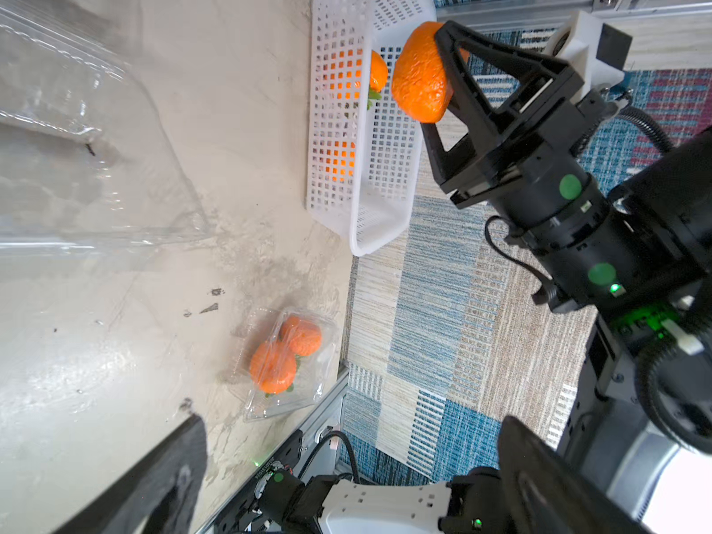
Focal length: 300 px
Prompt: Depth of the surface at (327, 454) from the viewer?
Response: I'd estimate 70.7 cm.

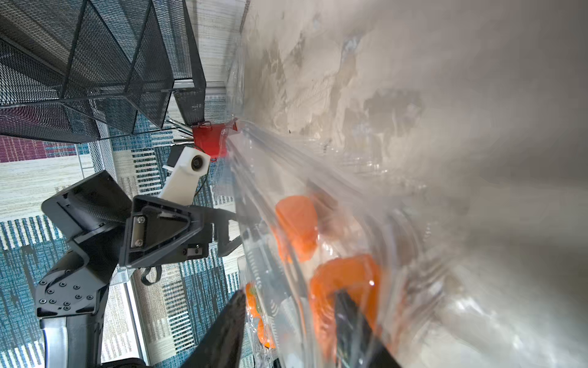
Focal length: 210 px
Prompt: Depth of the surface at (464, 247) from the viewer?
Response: I'd estimate 9.1 cm.

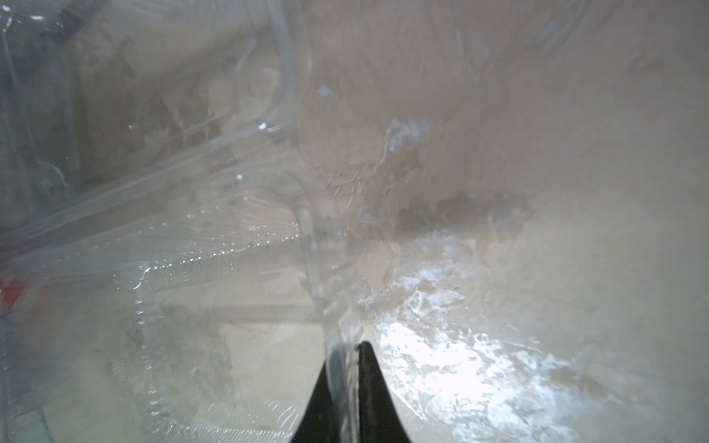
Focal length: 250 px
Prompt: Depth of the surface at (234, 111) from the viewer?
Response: I'd estimate 15.4 cm.

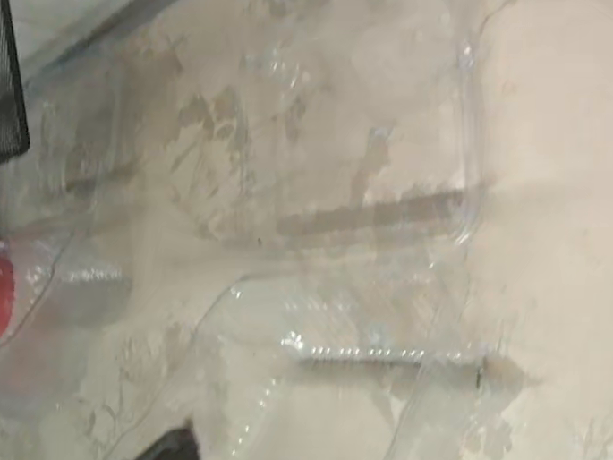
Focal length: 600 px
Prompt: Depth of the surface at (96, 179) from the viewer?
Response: I'd estimate 57.3 cm.

